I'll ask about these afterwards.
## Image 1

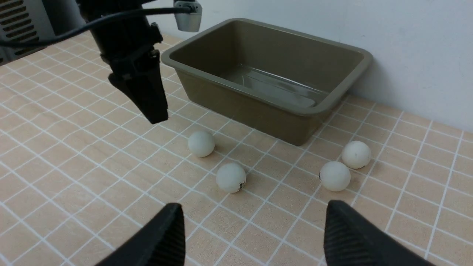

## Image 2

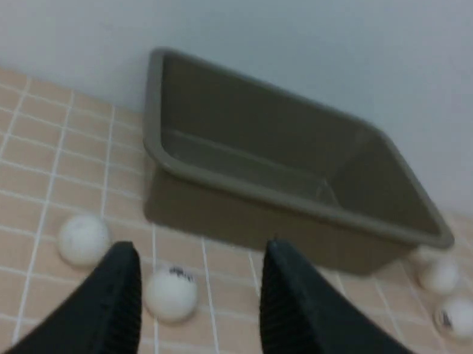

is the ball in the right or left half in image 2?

left

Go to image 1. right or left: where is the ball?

right

